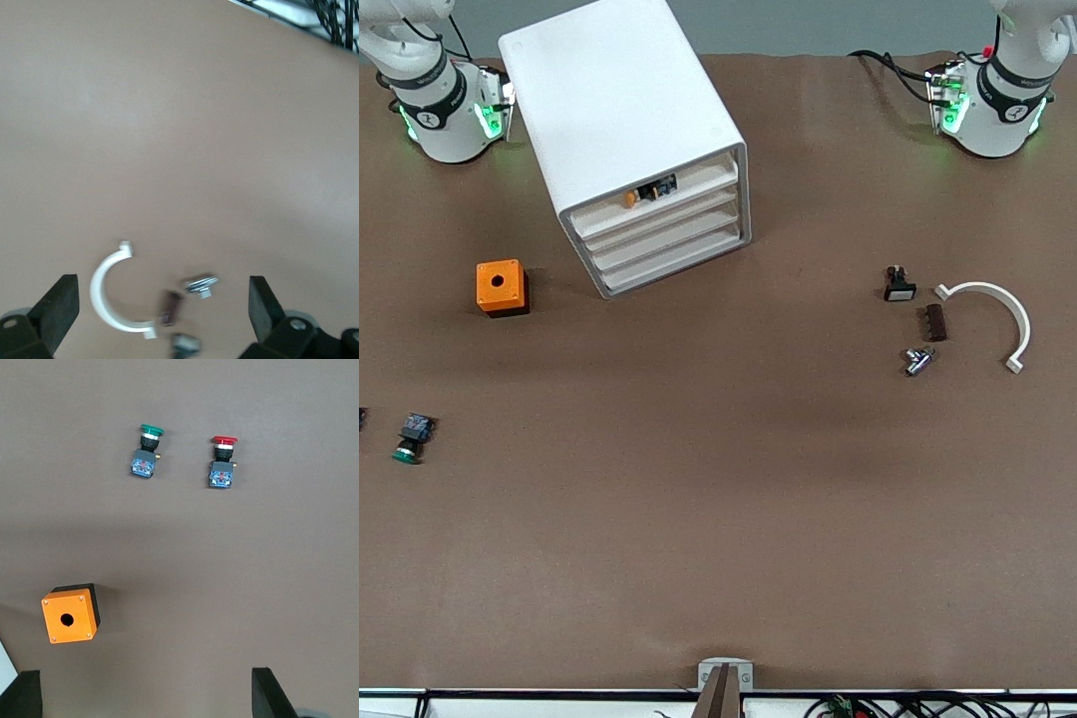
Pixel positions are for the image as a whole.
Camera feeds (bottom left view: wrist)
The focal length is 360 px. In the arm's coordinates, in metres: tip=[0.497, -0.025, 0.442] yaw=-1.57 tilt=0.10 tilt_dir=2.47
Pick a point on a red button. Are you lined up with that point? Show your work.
Red button: at (223, 460)
Going straight down, the gripper lands at: (177, 528)
Gap right in the picture ≈ 0.073 m
Gap up in the picture ≈ 0.110 m
Picture right, in the arm's axes = (cos(yaw), sin(yaw)) = (cos(-1.57), sin(-1.57)) = (0.001, -1.000)
Picture up, in the arm's axes = (-sin(yaw), cos(yaw)) = (1.000, 0.001)
Move = gap right × picture right + gap up × picture up = 0.073 × (0.001, -1.000) + 0.110 × (1.000, 0.001) = (0.110, -0.073) m
Goal = tip + move = (0.497, -0.025) + (0.110, -0.073) = (0.607, -0.098) m
Length of the move = √(0.110² + (-0.073)²) = 0.132 m
Lined up (within 0.02 m)? 0.132 ≥ 0.02, so no
